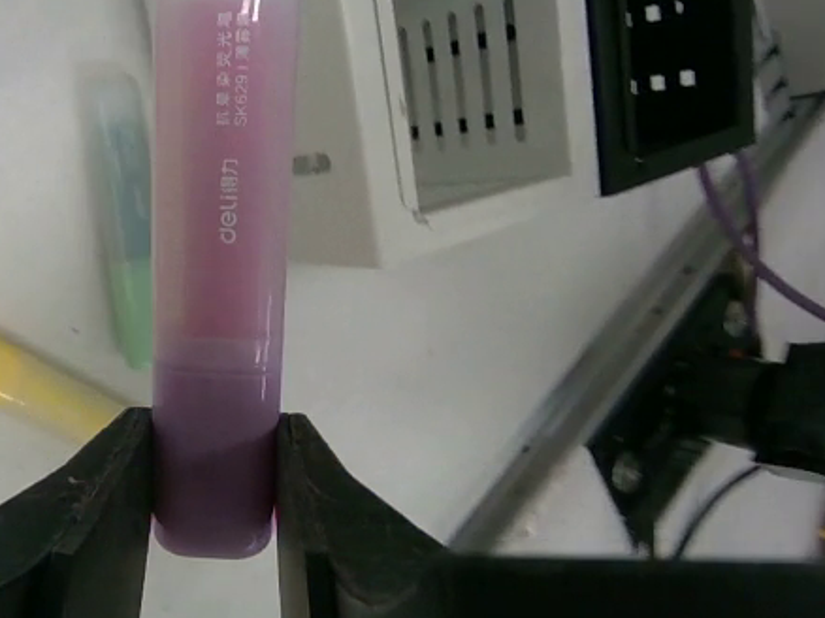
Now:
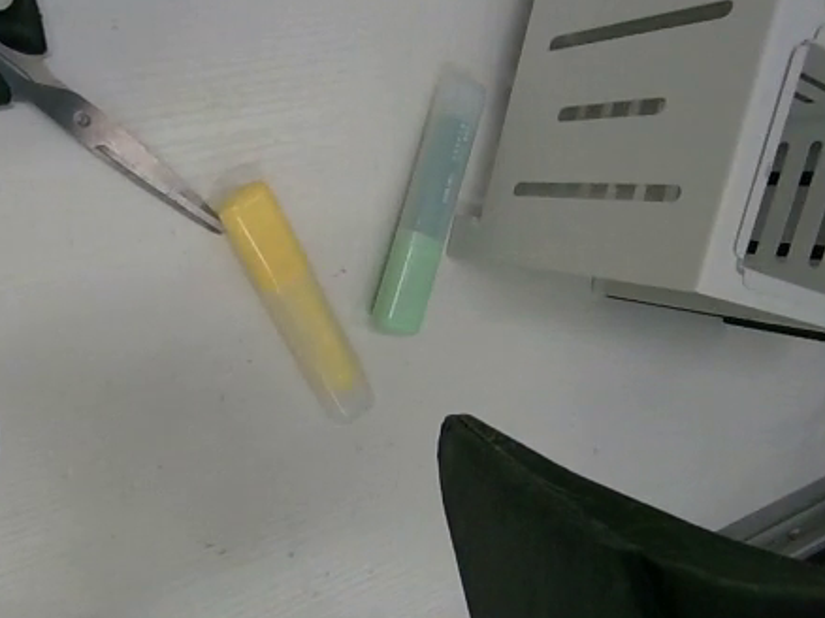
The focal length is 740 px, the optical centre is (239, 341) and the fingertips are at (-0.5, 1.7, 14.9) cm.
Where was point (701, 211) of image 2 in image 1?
[354, 178]
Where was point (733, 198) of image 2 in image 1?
[377, 151]
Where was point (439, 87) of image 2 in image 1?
[85, 95]
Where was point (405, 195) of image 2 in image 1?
[100, 227]
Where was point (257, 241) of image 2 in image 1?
out of view
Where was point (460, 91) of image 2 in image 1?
[105, 92]
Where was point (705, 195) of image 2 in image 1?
[350, 159]
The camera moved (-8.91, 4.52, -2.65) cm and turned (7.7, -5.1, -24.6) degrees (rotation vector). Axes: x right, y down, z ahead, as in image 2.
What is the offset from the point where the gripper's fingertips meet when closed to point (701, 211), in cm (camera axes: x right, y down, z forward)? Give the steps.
Match in image 1: (354, 178)
Lens distortion: small
Without the rotation = (354, 178) rotated by (-7.7, 5.1, 24.6) degrees = (456, 351)
Shift in x = 456 - 701 = -245 px
Pixels from centre = 456 - 239 = 217 px
Depth = (focal length * move right - pixels from centre * move ahead) / shift = (740 * (-8.91) - 217 * (-2.65)) / (-245) = (-6593.4 - (-575.05)) / (-245) = -6018.35 / (-245) = 24.6 cm
Right of the camera: about 15.6 cm
Down from the camera: about -4.4 cm
From the fingertips = (right, down, depth) - fingertips = (15.6, -4.4, 24.6) - (-0.5, 1.7, 14.9) = (16.1, -6.1, 9.7) cm
Would the fingertips close on that exact spot? no
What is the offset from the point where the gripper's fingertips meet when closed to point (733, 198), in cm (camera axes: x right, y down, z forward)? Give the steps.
Match in image 1: (377, 151)
Lens distortion: small
Without the rotation = (377, 151) rotated by (-7.7, 5.1, 24.6) degrees = (488, 336)
Shift in x = 488 - 733 = -245 px
Pixels from centre = 488 - 239 = 249 px
Depth = (focal length * move right - pixels from centre * move ahead) / shift = (740 * (-8.91) - 249 * (-2.65)) / (-245) = (-6593.4 - (-659.85)) / (-245) = -5933.55 / (-245) = 24.2 cm
Right of the camera: about 16.4 cm
Down from the camera: about -4.7 cm
From the fingertips = (right, down, depth) - fingertips = (16.4, -4.7, 24.2) - (-0.5, 1.7, 14.9) = (16.9, -6.4, 9.3) cm
Would the fingertips close on that exact spot? no
